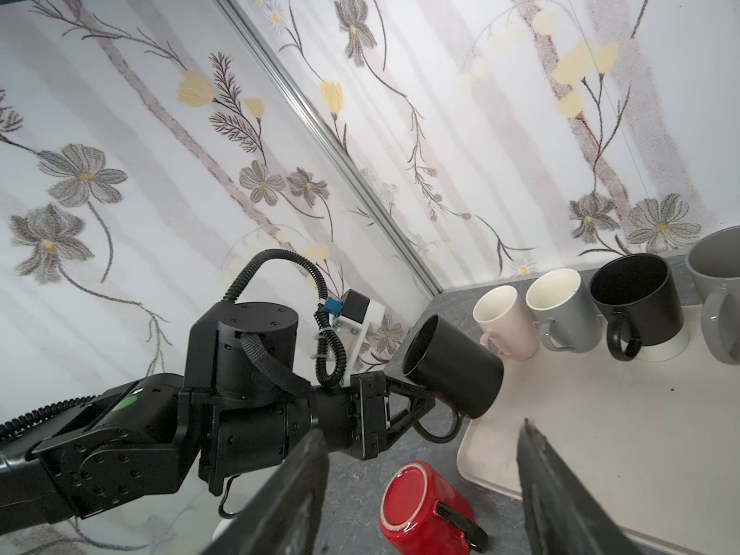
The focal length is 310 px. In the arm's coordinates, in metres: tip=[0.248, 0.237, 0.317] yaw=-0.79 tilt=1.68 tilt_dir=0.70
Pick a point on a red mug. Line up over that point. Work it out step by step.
Red mug: at (425, 516)
Where the gripper would land: below the image
Offset right in the image ≈ -0.153 m
Offset up in the image ≈ 0.171 m
Image right, in the arm's axes = (cos(yaw), sin(yaw)) = (cos(-0.79), sin(-0.79)) = (0.704, -0.710)
Image up, in the arm's axes = (-sin(yaw), cos(yaw)) = (0.710, 0.704)
Move = offset right × image right + offset up × image up = -0.153 × (0.704, -0.710) + 0.171 × (0.710, 0.704) = (0.014, 0.229) m
Target = tip + move = (0.248, 0.237) + (0.014, 0.229) = (0.262, 0.466) m
Length of the move = √(0.014² + 0.229²) = 0.229 m
Lined up already (within 0.02 m)? 0.229 ≥ 0.02, so no
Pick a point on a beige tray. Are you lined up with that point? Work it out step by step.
Beige tray: at (711, 452)
Where the gripper would land: below the image
Offset right in the image ≈ 0.122 m
Offset up in the image ≈ 0.156 m
Image right, in the arm's axes = (cos(yaw), sin(yaw)) = (cos(-0.79), sin(-0.79)) = (0.704, -0.710)
Image up, in the arm's axes = (-sin(yaw), cos(yaw)) = (0.710, 0.704)
Move = offset right × image right + offset up × image up = 0.122 × (0.704, -0.710) + 0.156 × (0.710, 0.704) = (0.197, 0.023) m
Target = tip + move = (0.248, 0.237) + (0.197, 0.023) = (0.445, 0.260) m
Length of the move = √(0.197² + 0.023²) = 0.198 m
Lined up (within 0.02 m)? 0.198 ≥ 0.02, so no
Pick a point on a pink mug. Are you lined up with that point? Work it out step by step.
Pink mug: at (503, 315)
Where the gripper would land: below the image
Offset right in the image ≈ 0.026 m
Offset up in the image ≈ 0.359 m
Image right, in the arm's axes = (cos(yaw), sin(yaw)) = (cos(-0.79), sin(-0.79)) = (0.704, -0.710)
Image up, in the arm's axes = (-sin(yaw), cos(yaw)) = (0.710, 0.704)
Move = offset right × image right + offset up × image up = 0.026 × (0.704, -0.710) + 0.359 × (0.710, 0.704) = (0.273, 0.234) m
Target = tip + move = (0.248, 0.237) + (0.273, 0.234) = (0.521, 0.471) m
Length of the move = √(0.273² + 0.234²) = 0.360 m
Lined up (within 0.02 m)? 0.360 ≥ 0.02, so no
